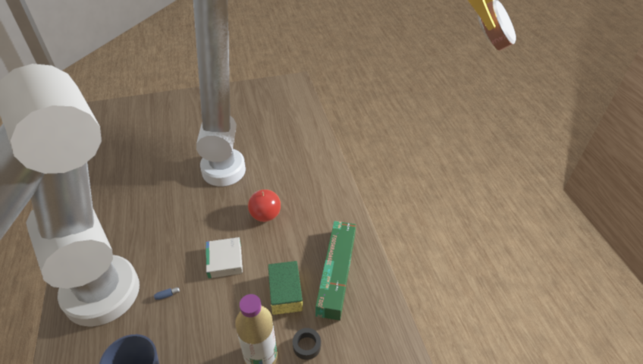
The range from the camera to the can at x=501, y=28 is 0.81 meters.
The distance from the camera to the box at x=224, y=258 minus the distance to the bottle at x=255, y=331 comes out to 0.22 meters.
From the lens, point x=412, y=169 is about 2.47 meters away.
The vector from the bottle at x=255, y=331 to the can at x=501, y=28 has a length of 0.64 meters.
The vector from the box at x=224, y=258 to point x=596, y=139 has a length of 1.87 meters.
The distance from the camera to point x=43, y=120 is 0.57 meters.
